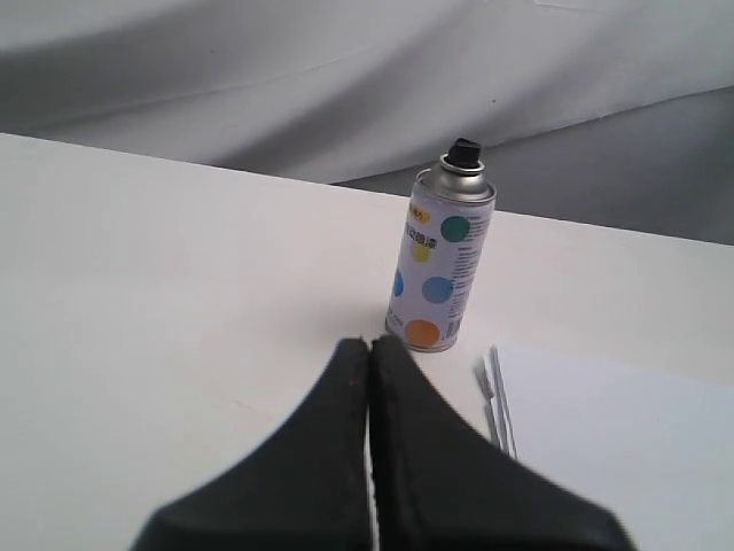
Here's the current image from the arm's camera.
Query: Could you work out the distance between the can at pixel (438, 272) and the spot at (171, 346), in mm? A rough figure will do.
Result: ~197 millimetres
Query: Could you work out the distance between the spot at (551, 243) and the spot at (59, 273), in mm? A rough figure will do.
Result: ~491 millimetres
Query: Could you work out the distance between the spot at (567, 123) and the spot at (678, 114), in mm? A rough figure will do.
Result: ~178 millimetres
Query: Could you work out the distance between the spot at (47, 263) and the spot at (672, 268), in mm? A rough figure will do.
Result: ~620 millimetres
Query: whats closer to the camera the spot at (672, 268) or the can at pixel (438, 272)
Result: The can at pixel (438, 272)
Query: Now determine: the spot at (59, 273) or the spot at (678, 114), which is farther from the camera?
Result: The spot at (678, 114)
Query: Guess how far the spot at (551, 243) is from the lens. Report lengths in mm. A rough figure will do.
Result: ~638 millimetres
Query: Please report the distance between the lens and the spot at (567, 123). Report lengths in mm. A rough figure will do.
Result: ~916 millimetres
